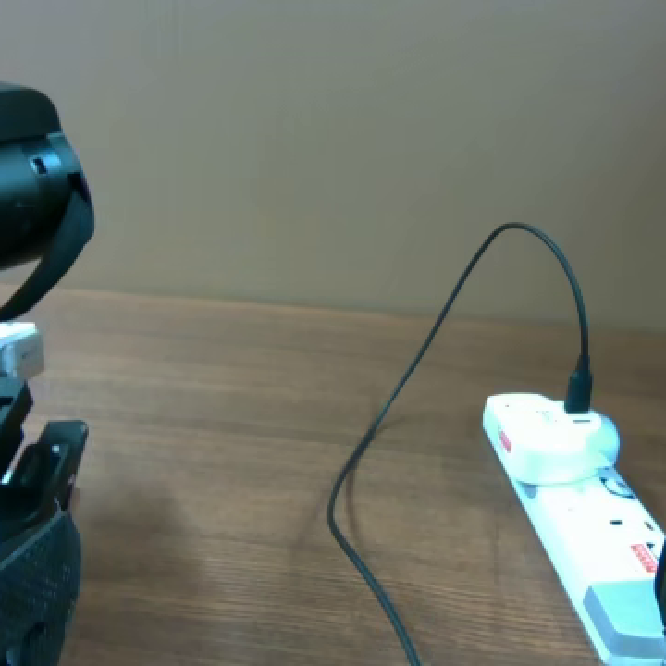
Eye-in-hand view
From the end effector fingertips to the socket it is 26.5 cm.
